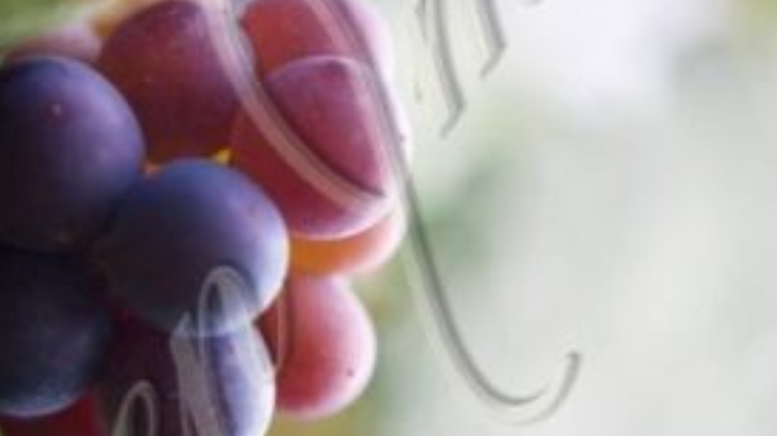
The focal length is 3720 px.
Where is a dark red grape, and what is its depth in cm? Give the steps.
Position in the image: (46, 154)
Edge pixels: (9, 244), (83, 63)
Apparent span = √((83 − 9)² + (244 − 63)²) = 196 px
Physical span ≈ 1.4 cm
Depth = focal length × physical span / apparent span = 3720 × 1.4 / 196 = 26.6 cm
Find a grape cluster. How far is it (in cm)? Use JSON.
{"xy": [160, 233], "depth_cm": 26.3}
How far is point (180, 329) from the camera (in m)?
0.266
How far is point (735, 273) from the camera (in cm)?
31.0
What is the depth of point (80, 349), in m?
0.267
